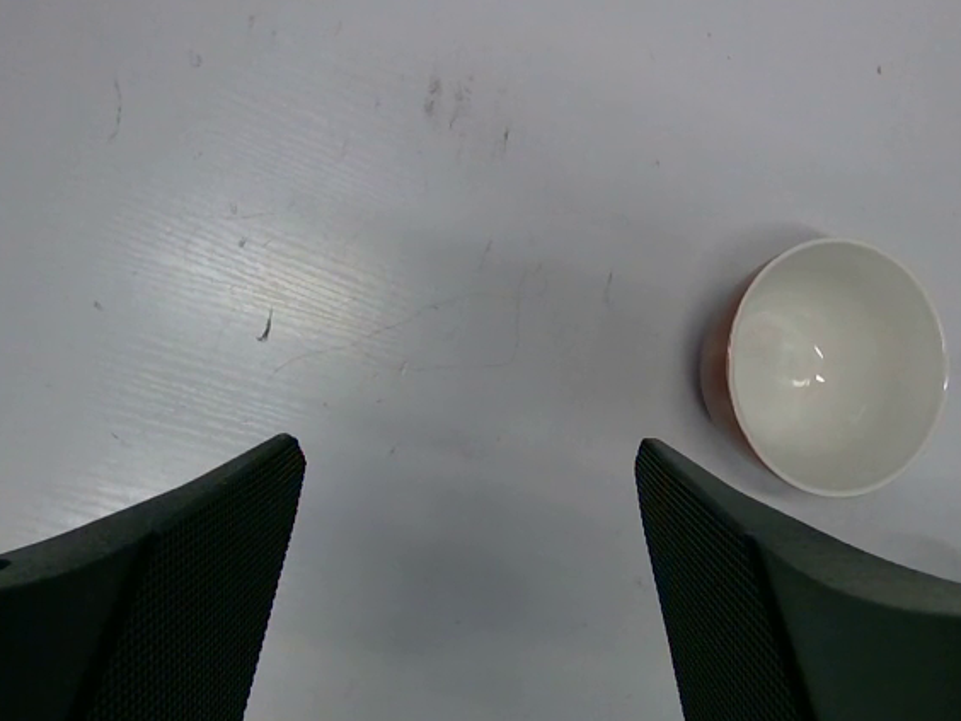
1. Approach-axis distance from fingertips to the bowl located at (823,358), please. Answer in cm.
Around 15.2 centimetres forward.
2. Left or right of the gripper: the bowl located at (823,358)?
Right for the bowl located at (823,358).
